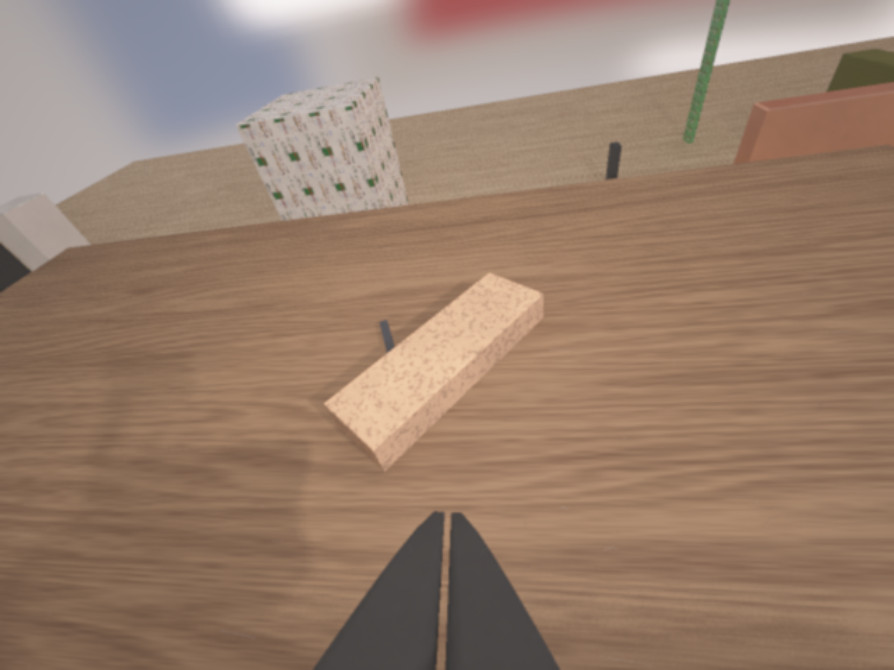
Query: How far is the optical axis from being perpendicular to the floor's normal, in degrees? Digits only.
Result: 43
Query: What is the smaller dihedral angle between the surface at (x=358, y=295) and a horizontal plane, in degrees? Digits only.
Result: 0
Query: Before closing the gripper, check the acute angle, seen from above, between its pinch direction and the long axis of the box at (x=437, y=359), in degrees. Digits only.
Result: 49
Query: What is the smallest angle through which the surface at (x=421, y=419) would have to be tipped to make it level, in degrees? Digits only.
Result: 90
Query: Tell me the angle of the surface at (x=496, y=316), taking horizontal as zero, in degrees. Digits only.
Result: 0
